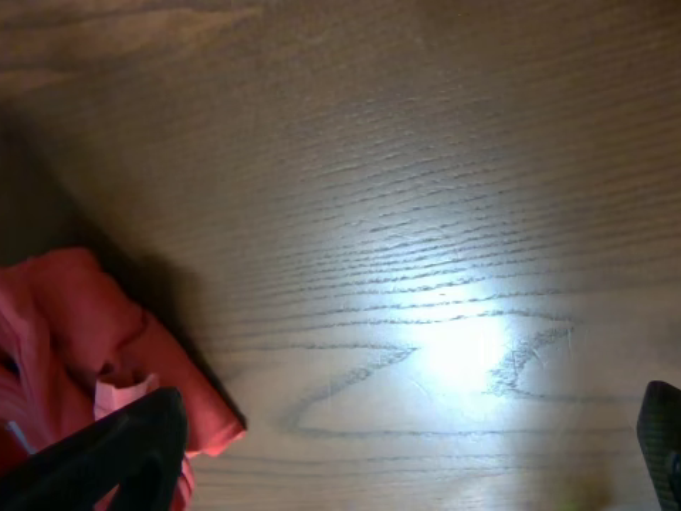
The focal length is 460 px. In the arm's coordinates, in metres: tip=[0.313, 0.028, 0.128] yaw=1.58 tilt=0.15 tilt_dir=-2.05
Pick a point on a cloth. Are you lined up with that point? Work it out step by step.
Cloth: at (67, 352)
Where the gripper would land: (448, 224)
Gap right in the picture ~ -0.196 m
Gap up in the picture ~ -0.068 m
Picture right, in the arm's axes = (cos(yaw), sin(yaw)) = (cos(1.58), sin(1.58)) = (-0.009, 1.000)
Picture up, in the arm's axes = (-sin(yaw), cos(yaw)) = (-1.000, -0.009)
Move = gap right * picture right + gap up * picture up = -0.196 * (-0.009, 1.000) + (-0.068) * (-1.000, -0.009) = (0.070, -0.195) m
Goal = tip + move = (0.313, 0.028) + (0.070, -0.195) = (0.383, -0.167) m
Length of the move = sqrt(0.070**2 + (-0.195)**2) = 0.207 m
Lined up (within 0.02 m)? 0.207 >= 0.02, so no
